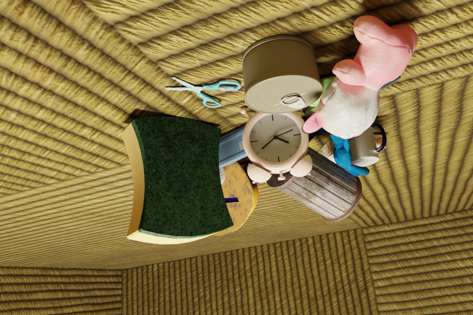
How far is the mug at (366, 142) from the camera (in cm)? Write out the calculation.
Edges: (373, 123), (373, 164)
True span parallel to the image plane ≈ 9.9 cm
Span in the image = 164 − 123 = 41 px
Focal length ≈ 400 px
Depth = focal length × true span / span in the image = 400 × 9.9 / 41 = 96.6 cm
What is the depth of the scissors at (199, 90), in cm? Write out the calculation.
Edges: (165, 87), (236, 91)
True span parallel to the image plane ≈ 13.2 cm
Span in the image = √((236 − 165)² + (91 − 87)²) = 71 px
Depth = focal length × true span / span in the image = 400 × 13.2 / 71 = 74.4 cm
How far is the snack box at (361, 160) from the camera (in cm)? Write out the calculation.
Edges: (317, 151), (382, 142)
True span parallel to the image plane ≈ 18.0 cm
Span in the image = √((382 − 317)² + (151 − 142)²) = 66 px
Depth = focal length × true span / span in the image = 400 × 18.0 / 66 = 109.1 cm
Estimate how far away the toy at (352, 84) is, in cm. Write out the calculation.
Edges: (398, 24), (341, 138)
True span parallel to the image plane ≈ 20.2 cm
Span in the image = √((398 − 341)² + (138 − 24)²) = 127 px
Depth = focal length × true span / span in the image = 400 × 20.2 / 127 = 63.6 cm
